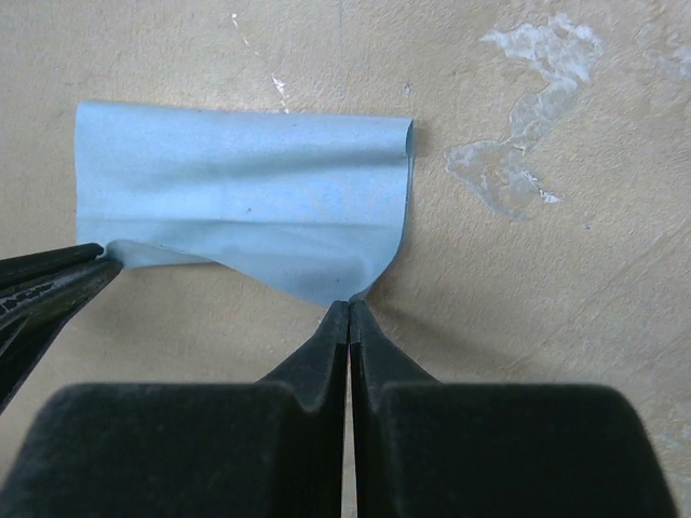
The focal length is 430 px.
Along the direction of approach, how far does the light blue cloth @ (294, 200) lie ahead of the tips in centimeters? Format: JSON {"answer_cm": 3.5}
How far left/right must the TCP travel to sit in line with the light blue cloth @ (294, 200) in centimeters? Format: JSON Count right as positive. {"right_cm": -2.0}
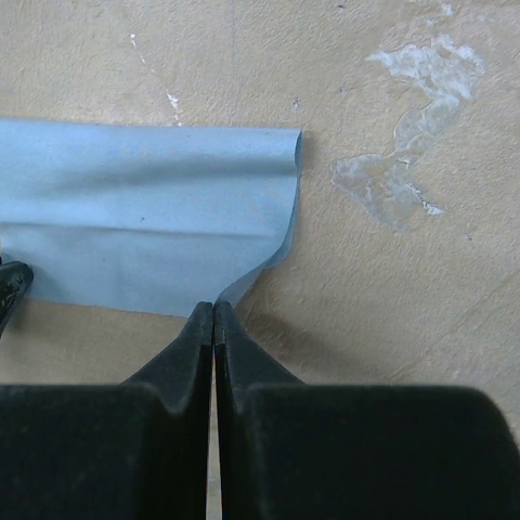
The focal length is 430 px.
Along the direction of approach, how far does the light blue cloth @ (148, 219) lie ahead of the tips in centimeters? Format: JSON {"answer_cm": 4.0}
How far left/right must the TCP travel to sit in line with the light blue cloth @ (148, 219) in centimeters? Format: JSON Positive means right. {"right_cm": -2.6}
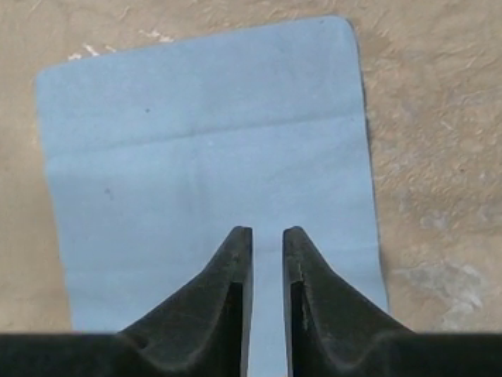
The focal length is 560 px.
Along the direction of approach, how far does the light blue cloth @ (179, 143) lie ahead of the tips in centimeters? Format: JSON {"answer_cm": 6.8}
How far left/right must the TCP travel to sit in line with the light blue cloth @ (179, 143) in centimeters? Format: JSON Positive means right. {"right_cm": -3.5}
